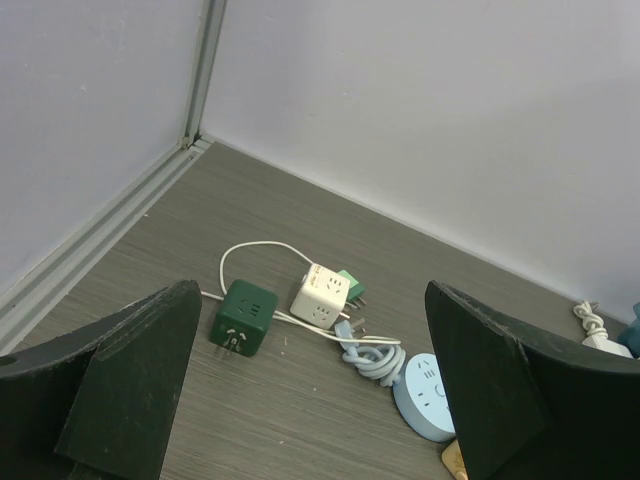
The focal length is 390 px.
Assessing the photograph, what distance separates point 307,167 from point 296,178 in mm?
43

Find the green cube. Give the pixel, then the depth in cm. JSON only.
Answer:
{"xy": [238, 316], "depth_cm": 41.0}

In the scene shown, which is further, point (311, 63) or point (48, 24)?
point (311, 63)

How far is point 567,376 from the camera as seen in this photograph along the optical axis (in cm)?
6.5

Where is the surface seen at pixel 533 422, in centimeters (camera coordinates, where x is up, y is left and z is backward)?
(-3.5, -4.1, -7.6)

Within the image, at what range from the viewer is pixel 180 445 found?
1.158 feet

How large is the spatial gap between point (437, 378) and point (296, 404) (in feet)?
0.595

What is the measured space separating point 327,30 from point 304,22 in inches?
1.55

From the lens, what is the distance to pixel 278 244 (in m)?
0.597

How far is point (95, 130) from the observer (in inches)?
18.59

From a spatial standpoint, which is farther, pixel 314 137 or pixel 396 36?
pixel 314 137

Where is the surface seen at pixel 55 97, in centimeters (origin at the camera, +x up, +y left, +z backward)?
(14.3, 26.3, -38.5)

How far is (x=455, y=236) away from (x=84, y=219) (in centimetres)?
66.2

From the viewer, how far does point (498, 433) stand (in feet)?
0.297

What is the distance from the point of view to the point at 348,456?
404 millimetres

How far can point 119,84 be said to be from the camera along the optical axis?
48.1 centimetres

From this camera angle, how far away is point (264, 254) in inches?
22.53

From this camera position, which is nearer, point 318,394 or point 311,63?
point 318,394
